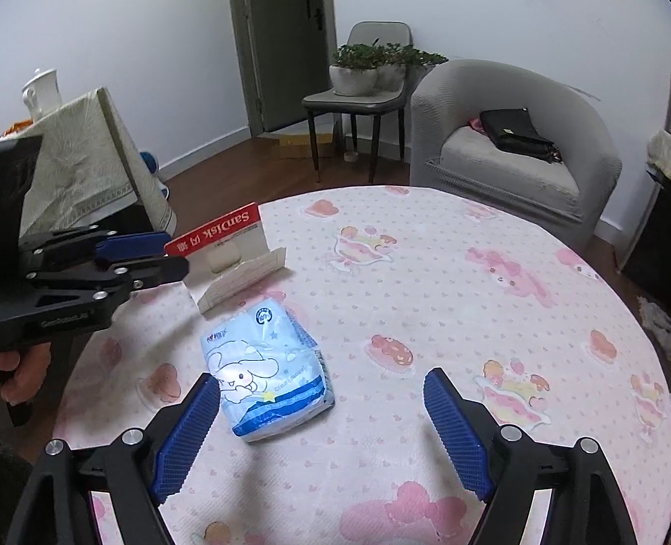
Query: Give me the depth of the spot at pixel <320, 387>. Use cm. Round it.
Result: 15
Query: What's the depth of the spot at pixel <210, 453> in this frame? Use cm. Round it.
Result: 13
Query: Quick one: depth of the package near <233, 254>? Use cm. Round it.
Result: 23
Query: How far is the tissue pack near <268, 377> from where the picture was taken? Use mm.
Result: 149
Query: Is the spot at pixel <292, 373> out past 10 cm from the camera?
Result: yep
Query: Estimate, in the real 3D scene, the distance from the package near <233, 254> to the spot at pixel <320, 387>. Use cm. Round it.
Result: 13
